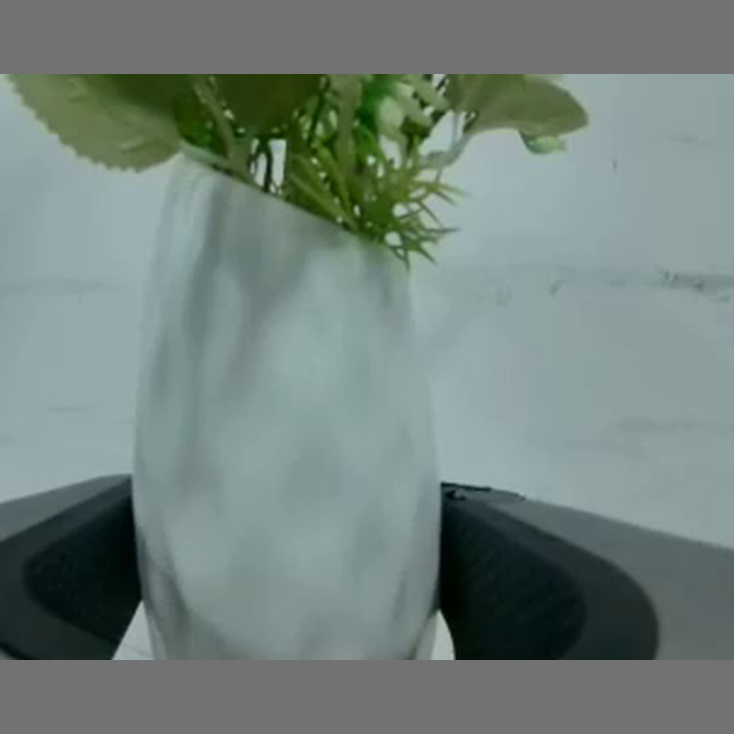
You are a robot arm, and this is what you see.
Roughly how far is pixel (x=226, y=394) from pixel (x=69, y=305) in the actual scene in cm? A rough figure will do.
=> 32 cm
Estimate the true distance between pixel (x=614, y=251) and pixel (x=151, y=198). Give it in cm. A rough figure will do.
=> 38 cm
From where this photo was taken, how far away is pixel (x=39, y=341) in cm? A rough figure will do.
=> 26 cm
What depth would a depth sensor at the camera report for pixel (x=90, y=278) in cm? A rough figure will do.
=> 26 cm
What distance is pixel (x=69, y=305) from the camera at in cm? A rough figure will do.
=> 26 cm
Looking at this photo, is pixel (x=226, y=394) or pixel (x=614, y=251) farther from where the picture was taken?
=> pixel (x=614, y=251)
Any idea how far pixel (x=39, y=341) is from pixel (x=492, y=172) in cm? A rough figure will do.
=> 42 cm
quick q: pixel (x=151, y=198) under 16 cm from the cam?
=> no
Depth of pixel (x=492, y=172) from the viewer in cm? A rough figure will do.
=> 25 cm
